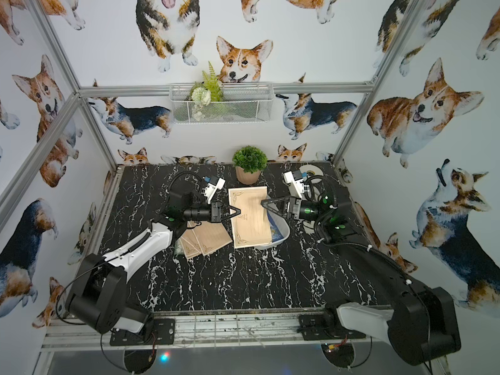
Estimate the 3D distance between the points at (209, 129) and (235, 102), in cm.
28.2
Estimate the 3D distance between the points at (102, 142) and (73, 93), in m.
0.253
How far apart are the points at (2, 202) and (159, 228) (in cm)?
38.9
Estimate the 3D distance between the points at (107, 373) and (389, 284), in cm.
79.2
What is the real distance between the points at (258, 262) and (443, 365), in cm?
60.2
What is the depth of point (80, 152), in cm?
94.9
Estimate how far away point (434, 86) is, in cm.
72.1
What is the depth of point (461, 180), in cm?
64.8
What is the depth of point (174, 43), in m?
0.839
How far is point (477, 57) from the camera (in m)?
0.603
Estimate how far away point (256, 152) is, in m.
1.037
